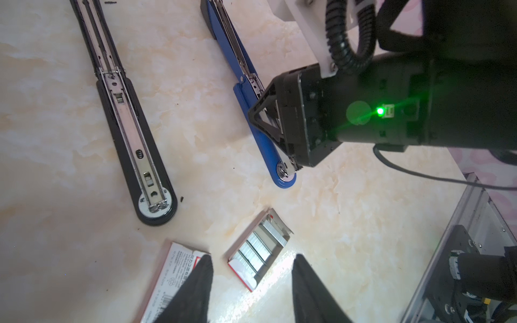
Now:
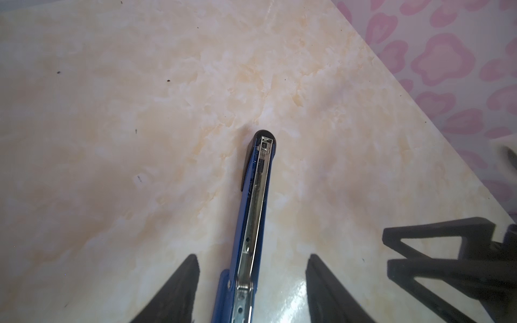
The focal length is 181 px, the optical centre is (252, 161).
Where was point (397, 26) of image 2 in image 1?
[396, 19]
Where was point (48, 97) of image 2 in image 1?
out of view
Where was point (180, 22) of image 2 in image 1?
out of view
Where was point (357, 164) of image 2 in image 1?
hidden
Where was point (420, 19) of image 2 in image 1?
[412, 14]
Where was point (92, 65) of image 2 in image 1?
out of view
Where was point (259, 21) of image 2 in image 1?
out of view
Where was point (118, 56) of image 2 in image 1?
out of view
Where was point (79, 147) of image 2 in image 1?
out of view
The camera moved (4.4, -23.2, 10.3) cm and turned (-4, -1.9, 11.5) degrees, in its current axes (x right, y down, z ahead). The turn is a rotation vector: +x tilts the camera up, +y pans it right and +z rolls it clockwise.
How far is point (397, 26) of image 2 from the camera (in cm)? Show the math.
Same point in image 1: (396, 19)
Lens distortion: small, but non-square pixels can throw off triangulation
Estimated depth ≈ 36.9 cm
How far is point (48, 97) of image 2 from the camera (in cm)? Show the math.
Same point in image 1: out of view, so can't triangulate
Estimated depth ≈ 17.4 cm
